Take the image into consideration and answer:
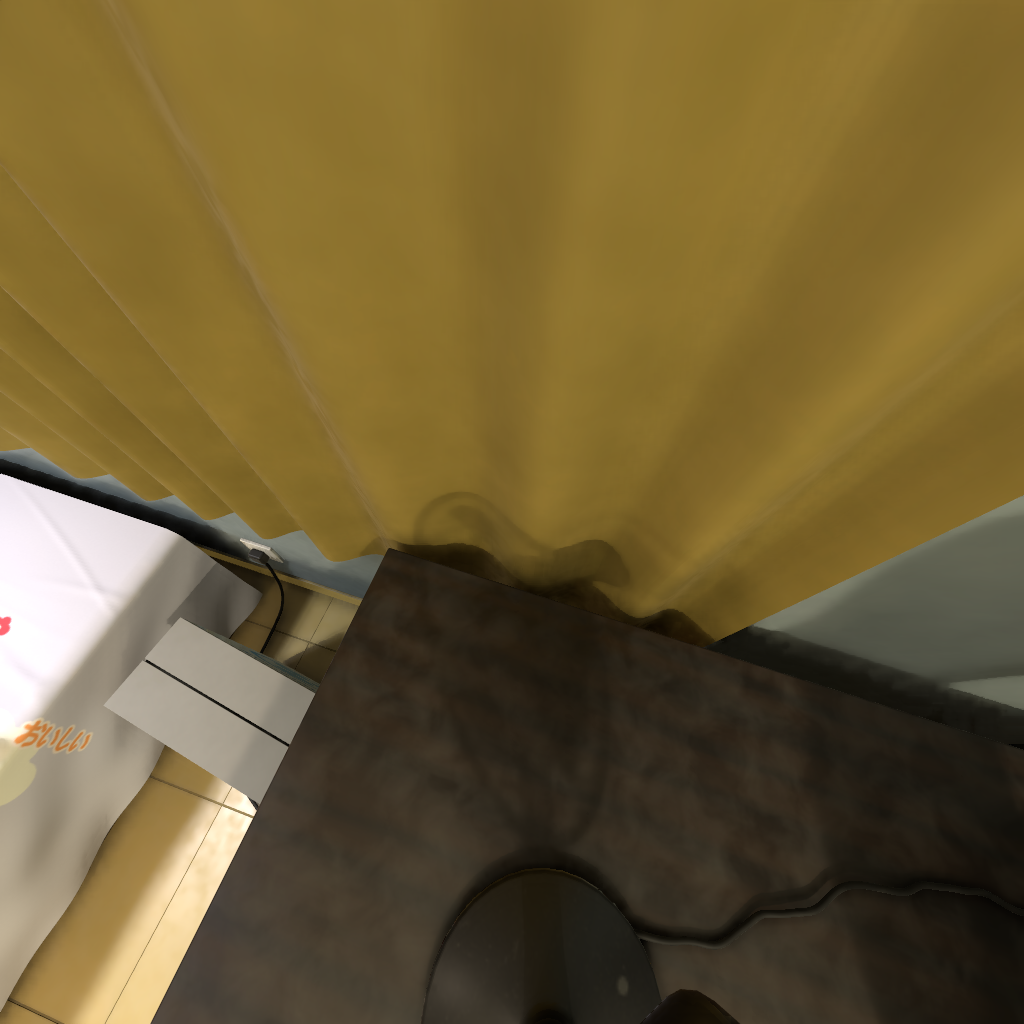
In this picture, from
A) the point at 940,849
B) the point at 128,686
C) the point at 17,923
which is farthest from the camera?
the point at 17,923

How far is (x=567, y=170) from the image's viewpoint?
181 millimetres

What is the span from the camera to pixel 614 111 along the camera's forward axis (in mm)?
159

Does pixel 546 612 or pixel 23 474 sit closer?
pixel 546 612

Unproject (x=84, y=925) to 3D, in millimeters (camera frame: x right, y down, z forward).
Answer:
(-926, 896, 946)

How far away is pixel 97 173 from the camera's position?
27.4 cm

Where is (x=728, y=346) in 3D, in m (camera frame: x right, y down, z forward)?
(0.129, -0.099, 0.261)

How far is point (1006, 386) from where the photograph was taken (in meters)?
0.230

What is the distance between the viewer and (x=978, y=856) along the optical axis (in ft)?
1.501

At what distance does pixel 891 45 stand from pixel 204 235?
0.390m

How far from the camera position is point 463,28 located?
17.8cm

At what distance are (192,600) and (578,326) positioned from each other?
3.790 ft

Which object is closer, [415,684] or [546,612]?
[415,684]

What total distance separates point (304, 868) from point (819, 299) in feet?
1.989

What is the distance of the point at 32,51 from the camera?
22.9 cm

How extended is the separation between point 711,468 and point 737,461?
0.025 meters

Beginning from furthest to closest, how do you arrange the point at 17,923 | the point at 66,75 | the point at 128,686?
the point at 17,923
the point at 128,686
the point at 66,75

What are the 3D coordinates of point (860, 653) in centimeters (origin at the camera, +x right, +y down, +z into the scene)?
(46.9, 19.1, 58.8)

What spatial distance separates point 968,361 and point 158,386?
2.275ft

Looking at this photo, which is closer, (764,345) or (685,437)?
(764,345)

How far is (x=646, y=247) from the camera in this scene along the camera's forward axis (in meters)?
0.204

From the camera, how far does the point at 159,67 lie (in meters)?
0.197

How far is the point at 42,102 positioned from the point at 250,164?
14.3 cm
